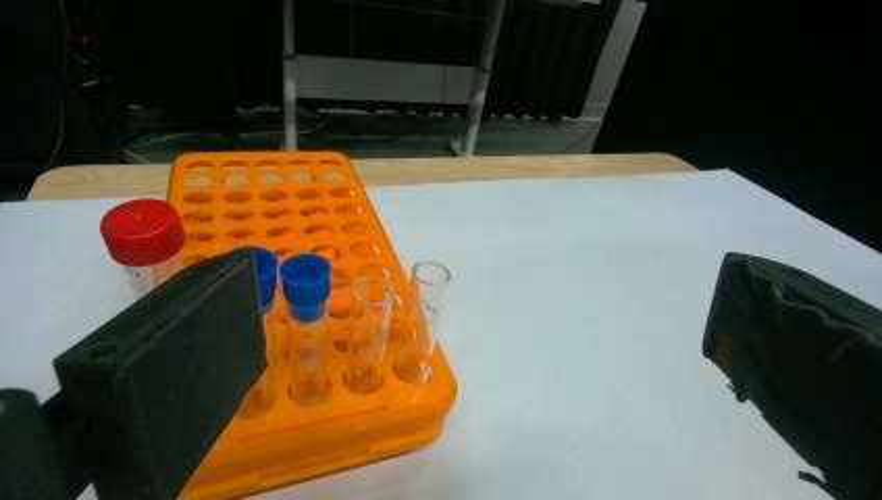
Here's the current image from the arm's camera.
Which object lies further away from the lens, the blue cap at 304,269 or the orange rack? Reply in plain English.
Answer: That would be the orange rack.
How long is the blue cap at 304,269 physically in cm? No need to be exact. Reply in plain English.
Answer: Looks like 2 centimeters.
